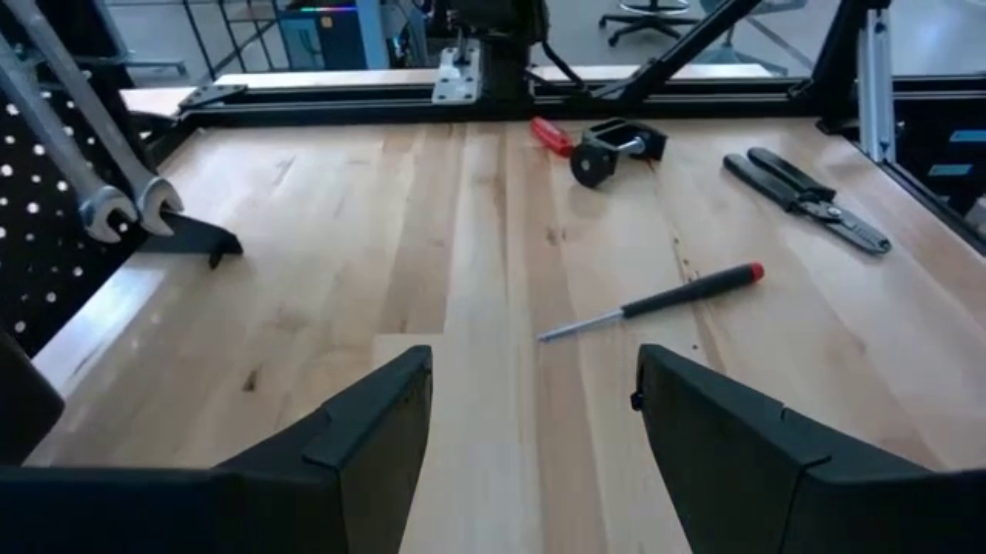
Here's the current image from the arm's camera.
1. In a horizontally flipped copy of this photo, which side of the silver wrench at (156,194) would the black clamp at (618,137) be on: right or left?
Left.
2. Sweeping the silver wrench at (156,194) closer to the screwdriver at (717,283): fingers go on which side of the silver wrench at (156,194), left or right, in the camera view?
Left.
3. Of left or right, which half of the picture lacks the screwdriver at (717,283)?
Left.
4. Would the screwdriver at (717,283) have a bigger row number than the black clamp at (618,137) in an image array where row 0 is the top?
Yes.
